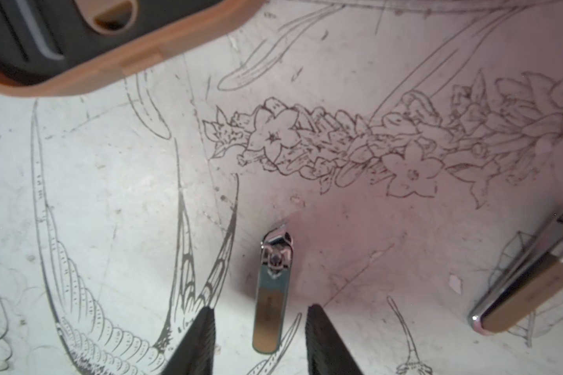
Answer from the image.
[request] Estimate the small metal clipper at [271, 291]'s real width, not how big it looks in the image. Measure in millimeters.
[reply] Approx. 12 mm
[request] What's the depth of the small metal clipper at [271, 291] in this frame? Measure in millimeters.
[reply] Approx. 104 mm
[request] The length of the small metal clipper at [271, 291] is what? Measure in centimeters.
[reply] Approx. 5.3 cm
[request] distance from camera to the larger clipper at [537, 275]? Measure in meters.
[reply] Approx. 0.093 m
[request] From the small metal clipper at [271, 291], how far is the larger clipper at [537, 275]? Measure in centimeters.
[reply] Approx. 9.5 cm
